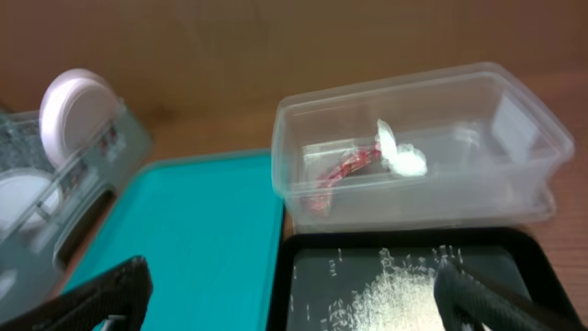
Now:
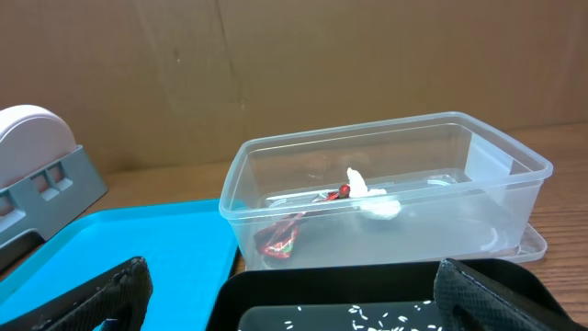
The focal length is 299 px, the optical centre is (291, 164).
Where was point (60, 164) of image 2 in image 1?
[113, 128]
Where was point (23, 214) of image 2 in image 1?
[97, 178]
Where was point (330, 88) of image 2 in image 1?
[358, 30]
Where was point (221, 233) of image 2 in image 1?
[266, 187]
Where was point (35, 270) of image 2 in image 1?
[121, 222]
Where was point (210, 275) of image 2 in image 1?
[264, 226]
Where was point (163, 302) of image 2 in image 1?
[230, 249]
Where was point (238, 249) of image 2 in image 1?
[283, 202]
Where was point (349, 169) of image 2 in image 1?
[379, 121]
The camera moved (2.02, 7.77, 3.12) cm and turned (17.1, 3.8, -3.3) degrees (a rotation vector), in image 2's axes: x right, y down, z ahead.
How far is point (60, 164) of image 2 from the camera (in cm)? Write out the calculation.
Match in image 1: (113, 128)
Lens distortion: small
Corrected for the turn = (113, 128) rotated by (-17.1, -3.8, 3.3) degrees = (84, 207)
Disparity in y = 207 − 164 = 43 px
Pixels from centre = 207 − 164 = 43 px
Depth = (focal length × move down − pixels from centre × move ahead) / disparity = (299 × 7.77 − 43 × 3.12) / 43 = (2323.23 − 134.16) / 43 = 2189.07 / 43 = 50.9 cm
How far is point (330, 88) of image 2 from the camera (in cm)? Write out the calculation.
Match in image 1: (358, 30)
Lens distortion: small
Corrected for the turn = (358, 30) rotated by (-17.1, -3.8, 3.3) degrees = (337, 131)
Disparity in y = 131 − 88 = 43 px
Pixels from centre = 131 − 164 = -33 px
Depth = (focal length × move down − pixels from centre × move ahead) / disparity = (299 × 7.77 − (-33) × 3.12) / 43 = (2323.23 − (-102.96)) / 43 = 2426.19 / 43 = 56.4 cm
